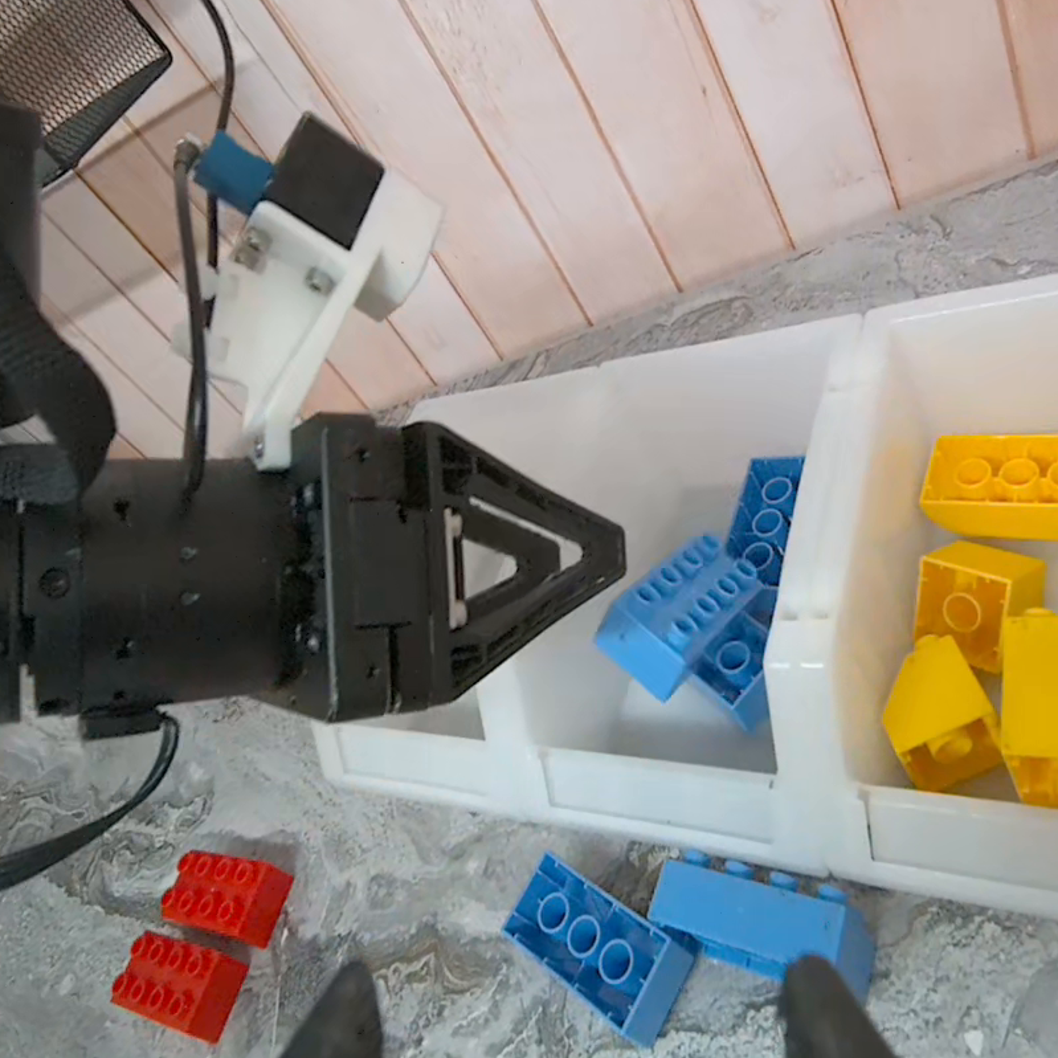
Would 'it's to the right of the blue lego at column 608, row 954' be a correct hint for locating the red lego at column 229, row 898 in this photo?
no
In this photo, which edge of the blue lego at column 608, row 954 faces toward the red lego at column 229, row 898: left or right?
left
